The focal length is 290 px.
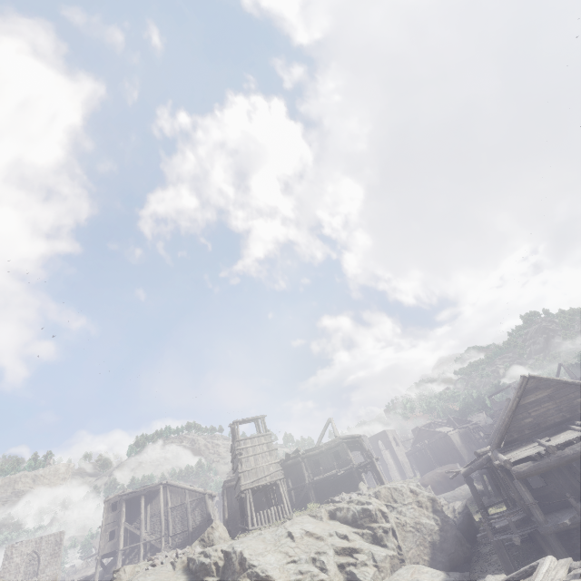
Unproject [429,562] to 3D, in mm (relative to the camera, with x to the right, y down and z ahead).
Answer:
(8979, 17520, 18719)

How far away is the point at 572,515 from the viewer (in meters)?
13.2

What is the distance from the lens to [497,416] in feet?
182

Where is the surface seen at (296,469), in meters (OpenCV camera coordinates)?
(0.65, 19.83, 32.12)

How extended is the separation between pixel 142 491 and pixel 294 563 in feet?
103

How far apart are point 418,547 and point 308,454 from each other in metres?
15.1

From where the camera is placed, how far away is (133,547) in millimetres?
35031

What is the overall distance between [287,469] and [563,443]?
2562cm

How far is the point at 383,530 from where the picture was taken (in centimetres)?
1825

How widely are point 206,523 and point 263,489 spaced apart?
18.3 metres

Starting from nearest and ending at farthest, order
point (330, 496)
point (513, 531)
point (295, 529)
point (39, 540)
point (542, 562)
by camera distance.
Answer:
1. point (542, 562)
2. point (513, 531)
3. point (295, 529)
4. point (330, 496)
5. point (39, 540)

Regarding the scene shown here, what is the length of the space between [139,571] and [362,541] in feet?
43.2

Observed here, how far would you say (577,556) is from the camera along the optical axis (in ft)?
46.0

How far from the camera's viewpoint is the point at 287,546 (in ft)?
52.0

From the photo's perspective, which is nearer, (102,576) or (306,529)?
(306,529)

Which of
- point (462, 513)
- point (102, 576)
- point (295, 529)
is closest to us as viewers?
point (295, 529)

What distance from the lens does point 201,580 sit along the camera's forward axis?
47.8ft

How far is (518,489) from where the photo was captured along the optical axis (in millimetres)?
14625

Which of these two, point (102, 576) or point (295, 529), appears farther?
point (102, 576)

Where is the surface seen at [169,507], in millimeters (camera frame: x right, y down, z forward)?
(-15645, 28066, 37500)

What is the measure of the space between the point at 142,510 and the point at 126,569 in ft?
83.3

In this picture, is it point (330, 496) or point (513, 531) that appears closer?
point (513, 531)
